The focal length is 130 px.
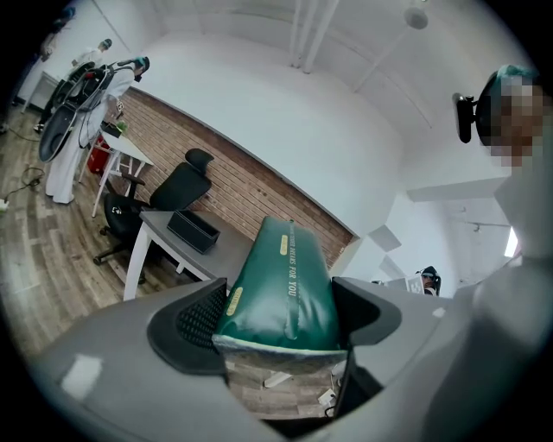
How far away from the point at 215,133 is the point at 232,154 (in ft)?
1.029

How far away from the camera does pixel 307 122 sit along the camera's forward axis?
1.091m

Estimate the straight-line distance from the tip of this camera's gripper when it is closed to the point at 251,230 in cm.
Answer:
113.6

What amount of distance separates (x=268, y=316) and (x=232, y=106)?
1.567 m

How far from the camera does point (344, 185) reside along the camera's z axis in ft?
3.759

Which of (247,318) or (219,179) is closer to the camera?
(247,318)

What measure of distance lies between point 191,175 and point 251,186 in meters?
0.561

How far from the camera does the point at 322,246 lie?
4.267ft

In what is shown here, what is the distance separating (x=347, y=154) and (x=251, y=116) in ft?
3.333

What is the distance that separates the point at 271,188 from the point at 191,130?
109.9 centimetres

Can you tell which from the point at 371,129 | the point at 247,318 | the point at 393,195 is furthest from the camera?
the point at 371,129

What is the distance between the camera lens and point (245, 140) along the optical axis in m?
1.050

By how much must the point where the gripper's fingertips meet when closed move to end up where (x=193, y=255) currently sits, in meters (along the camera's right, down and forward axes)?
(-0.338, 0.089, 0.340)

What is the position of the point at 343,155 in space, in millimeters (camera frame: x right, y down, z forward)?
(647, -627, 1136)

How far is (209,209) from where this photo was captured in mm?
1162

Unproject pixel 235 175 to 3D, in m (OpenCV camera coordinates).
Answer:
(-0.406, -0.414, 1.173)

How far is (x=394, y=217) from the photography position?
3.267 ft

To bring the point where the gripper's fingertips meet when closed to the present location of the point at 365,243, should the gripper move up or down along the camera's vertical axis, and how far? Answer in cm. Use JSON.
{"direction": "down", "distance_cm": 19.6}

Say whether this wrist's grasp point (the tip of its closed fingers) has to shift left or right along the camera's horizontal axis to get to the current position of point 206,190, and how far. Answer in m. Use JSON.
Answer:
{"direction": "left", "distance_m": 0.604}

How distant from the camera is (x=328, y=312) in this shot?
0.076m

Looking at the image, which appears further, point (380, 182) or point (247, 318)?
point (380, 182)

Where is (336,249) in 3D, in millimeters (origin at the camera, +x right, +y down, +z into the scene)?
(633, 337, 1319)

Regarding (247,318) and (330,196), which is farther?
(330,196)

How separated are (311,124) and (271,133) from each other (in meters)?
0.413

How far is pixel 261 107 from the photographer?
104.0 cm

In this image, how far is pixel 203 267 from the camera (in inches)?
16.99

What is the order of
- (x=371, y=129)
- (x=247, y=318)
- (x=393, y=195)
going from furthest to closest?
(x=371, y=129), (x=393, y=195), (x=247, y=318)
